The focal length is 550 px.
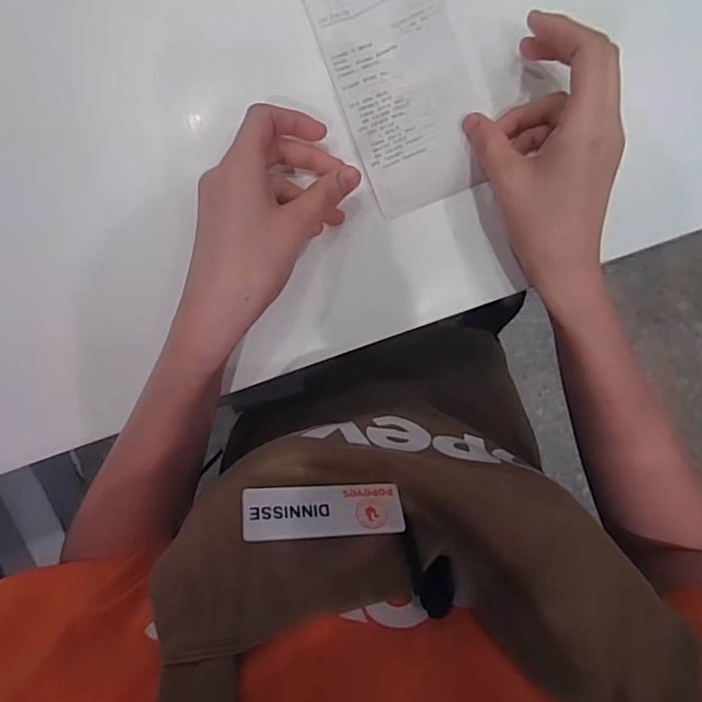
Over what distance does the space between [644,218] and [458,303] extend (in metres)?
0.832

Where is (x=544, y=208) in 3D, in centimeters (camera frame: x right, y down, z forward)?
(10.4, -7.7, 29.7)

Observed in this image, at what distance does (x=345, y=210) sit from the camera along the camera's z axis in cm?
35.6

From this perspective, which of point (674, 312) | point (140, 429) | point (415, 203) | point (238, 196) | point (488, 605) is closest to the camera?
point (488, 605)

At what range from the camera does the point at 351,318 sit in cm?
36.9

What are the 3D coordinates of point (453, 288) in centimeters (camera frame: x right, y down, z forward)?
(6.8, -4.1, 36.5)

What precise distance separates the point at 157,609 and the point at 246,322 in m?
0.137

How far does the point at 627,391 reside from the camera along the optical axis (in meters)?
0.338

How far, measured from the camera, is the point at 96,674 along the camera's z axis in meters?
0.199

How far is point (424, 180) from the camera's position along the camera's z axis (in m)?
0.347

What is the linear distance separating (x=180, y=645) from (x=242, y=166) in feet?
0.734

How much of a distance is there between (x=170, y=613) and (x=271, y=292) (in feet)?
0.514

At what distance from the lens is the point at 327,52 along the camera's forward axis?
1.090 ft

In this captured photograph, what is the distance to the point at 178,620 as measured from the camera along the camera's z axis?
0.216 metres

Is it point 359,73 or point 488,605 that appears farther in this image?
point 359,73

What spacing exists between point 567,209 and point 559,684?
222 millimetres

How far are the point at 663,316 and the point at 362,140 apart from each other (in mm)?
1408

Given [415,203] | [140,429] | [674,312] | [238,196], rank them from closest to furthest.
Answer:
1. [238,196]
2. [140,429]
3. [415,203]
4. [674,312]

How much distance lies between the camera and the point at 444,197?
35.2cm

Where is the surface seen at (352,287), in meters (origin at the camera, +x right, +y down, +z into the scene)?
(0.001, -0.042, 0.365)

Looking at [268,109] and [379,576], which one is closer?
[379,576]

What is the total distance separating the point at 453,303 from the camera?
0.366 metres

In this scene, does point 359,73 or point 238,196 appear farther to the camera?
point 359,73
